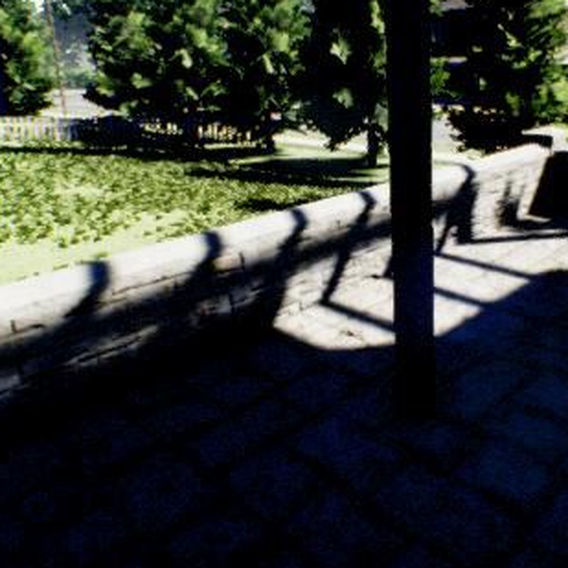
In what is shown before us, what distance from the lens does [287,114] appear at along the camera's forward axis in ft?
71.6

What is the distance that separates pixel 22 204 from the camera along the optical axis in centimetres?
1067

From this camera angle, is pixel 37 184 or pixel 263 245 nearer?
pixel 263 245

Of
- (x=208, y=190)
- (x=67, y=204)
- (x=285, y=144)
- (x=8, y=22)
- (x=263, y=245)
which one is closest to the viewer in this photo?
(x=263, y=245)

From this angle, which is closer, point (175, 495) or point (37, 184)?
point (175, 495)

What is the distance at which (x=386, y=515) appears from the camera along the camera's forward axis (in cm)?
283

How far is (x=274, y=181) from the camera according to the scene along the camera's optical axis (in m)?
14.4

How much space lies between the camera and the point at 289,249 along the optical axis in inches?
187

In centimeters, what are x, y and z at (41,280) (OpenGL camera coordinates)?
(-139, 5, -376)

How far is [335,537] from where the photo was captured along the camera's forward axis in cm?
276

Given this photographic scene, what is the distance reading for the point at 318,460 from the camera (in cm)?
325

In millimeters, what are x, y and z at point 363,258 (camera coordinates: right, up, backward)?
(729, 244, -5325)

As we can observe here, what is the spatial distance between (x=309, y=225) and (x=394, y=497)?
2401 millimetres

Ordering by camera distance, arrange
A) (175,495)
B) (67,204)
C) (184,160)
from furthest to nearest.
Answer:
(184,160) → (67,204) → (175,495)

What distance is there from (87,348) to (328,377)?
150 centimetres

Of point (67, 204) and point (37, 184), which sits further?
point (37, 184)

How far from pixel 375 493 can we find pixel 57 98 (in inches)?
3105

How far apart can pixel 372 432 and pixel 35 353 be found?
1.99 metres

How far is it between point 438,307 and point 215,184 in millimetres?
9387

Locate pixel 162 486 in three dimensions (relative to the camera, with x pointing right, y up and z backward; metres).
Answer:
(-0.57, -0.98, -3.24)

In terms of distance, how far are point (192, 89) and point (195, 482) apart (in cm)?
2407

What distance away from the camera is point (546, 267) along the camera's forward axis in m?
5.39

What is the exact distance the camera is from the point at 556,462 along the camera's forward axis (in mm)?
2981
